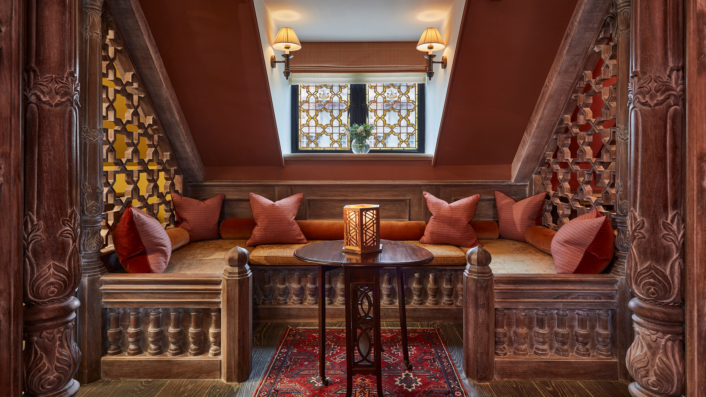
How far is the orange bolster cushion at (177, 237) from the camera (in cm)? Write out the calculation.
Opposite edges: (172, 227), (178, 247)
Real size ≈ 16.6 cm
Size in pixels = √((178 - 172)² + (247 - 227)²) = 21 px
Focal length ≈ 420 px
Distance = focal length × real size / size in pixels = 420 × 16.6 / 21 = 332.0 cm
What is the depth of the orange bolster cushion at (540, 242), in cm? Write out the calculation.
Opposite edges: (525, 232), (551, 243)
Real size ≈ 22.0 cm
Size in pixels = √((551 - 525)² + (243 - 232)²) = 28 px
Distance = focal length × real size / size in pixels = 420 × 22.0 / 28 = 330.0 cm
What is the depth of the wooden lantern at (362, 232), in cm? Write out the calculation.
Opposite edges: (362, 204), (362, 253)
Real size ≈ 26.5 cm
Size in pixels = 253 - 204 = 49 px
Distance = focal length × real size / size in pixels = 420 × 26.5 / 49 = 227.1 cm
